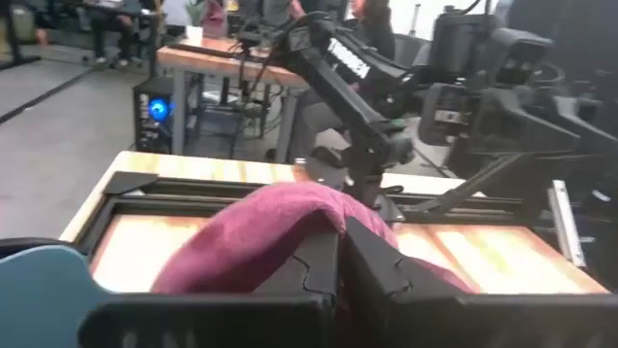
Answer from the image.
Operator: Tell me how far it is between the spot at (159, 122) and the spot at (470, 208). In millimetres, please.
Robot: 1982 millimeters
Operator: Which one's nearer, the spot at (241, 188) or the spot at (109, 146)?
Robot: The spot at (241, 188)
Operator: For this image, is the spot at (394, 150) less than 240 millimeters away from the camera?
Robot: No
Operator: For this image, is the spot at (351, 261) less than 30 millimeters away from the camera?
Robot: No
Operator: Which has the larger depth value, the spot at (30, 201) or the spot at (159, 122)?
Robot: The spot at (159, 122)
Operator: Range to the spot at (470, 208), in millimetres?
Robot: 599 millimeters
